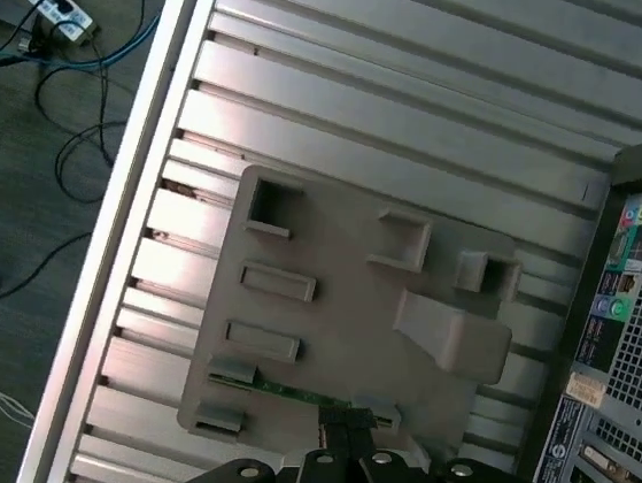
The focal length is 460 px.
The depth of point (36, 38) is 1.106 metres.
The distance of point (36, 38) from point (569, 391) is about 1.319 metres.
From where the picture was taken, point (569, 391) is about 0.334 metres away.
